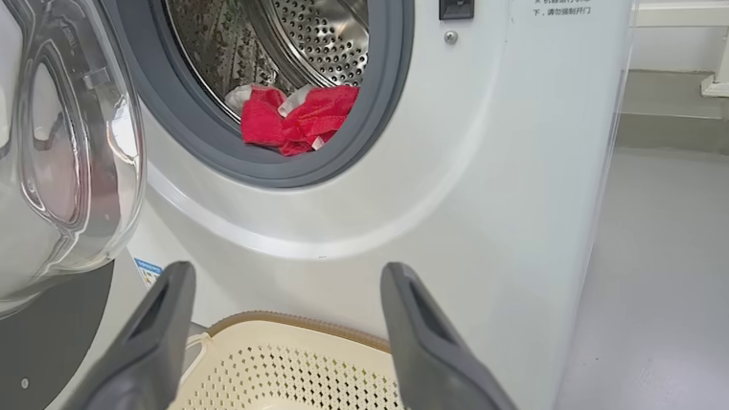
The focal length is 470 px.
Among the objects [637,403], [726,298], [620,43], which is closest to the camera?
[620,43]

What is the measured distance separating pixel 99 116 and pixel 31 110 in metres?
0.052

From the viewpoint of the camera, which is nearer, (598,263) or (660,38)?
(598,263)

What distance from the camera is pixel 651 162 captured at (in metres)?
1.059

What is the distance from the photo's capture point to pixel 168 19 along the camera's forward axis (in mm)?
537

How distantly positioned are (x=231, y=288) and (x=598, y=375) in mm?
479

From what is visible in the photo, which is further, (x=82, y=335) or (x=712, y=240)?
(x=712, y=240)

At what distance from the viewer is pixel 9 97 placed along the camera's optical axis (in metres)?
0.265

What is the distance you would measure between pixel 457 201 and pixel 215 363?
1.172 feet

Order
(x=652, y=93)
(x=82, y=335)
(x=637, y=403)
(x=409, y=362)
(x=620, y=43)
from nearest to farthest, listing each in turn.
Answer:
(x=409, y=362)
(x=620, y=43)
(x=82, y=335)
(x=637, y=403)
(x=652, y=93)

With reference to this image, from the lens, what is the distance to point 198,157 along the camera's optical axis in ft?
1.725

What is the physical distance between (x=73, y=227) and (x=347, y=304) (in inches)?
11.80

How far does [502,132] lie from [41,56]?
0.317 meters

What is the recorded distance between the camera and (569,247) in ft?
1.220

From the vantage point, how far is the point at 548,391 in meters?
0.459

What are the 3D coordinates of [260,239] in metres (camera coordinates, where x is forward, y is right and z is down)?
(0.541, -0.124, 0.040)

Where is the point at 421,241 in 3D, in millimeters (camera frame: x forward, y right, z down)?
(425, 47, 33)

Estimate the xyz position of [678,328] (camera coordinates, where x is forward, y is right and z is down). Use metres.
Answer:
(0.696, 0.412, 0.166)

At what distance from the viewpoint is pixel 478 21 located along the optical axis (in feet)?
1.098

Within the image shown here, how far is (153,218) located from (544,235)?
1.545 feet

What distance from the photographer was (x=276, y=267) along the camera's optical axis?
0.536 m

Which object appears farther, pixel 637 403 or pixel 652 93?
pixel 652 93

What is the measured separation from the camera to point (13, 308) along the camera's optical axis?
289mm
